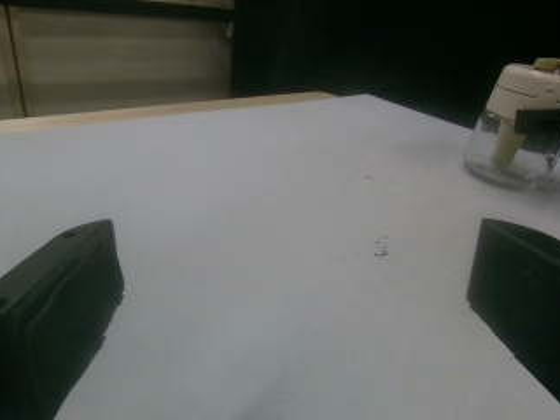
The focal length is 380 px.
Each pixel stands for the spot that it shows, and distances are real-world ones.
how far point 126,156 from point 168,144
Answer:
~5.0 cm
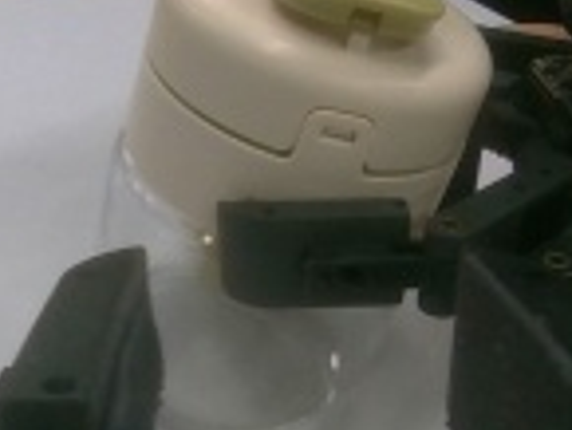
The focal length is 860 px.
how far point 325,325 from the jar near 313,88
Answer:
~6.6 cm
